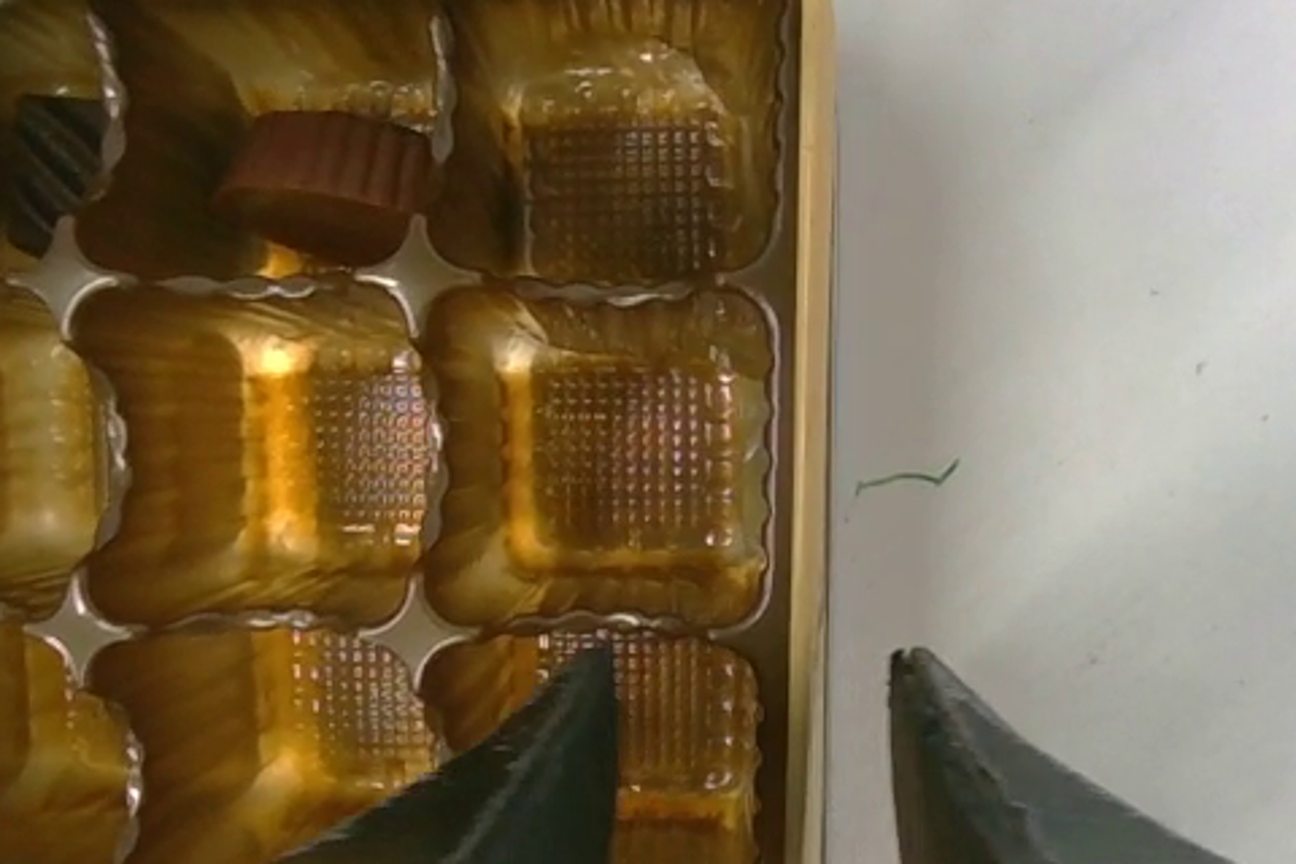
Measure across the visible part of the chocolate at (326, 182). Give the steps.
Real size ≈ 2.0 cm
Edges: (303, 253), (349, 114)
Size in pixels = √((349 - 303)² + (253 - 114)²) = 146 px
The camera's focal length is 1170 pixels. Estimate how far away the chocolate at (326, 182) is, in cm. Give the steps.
Distance from the camera = focal length · real size / size in pixels = 1170 · 2.0 / 146 = 16.0 cm
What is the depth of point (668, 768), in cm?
19.0
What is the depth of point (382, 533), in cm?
18.9
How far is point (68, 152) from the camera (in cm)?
17.0
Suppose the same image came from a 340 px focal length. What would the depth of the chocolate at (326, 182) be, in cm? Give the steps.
Distance from the camera = focal length · real size / size in pixels = 340 · 2.0 / 146 = 4.7 cm
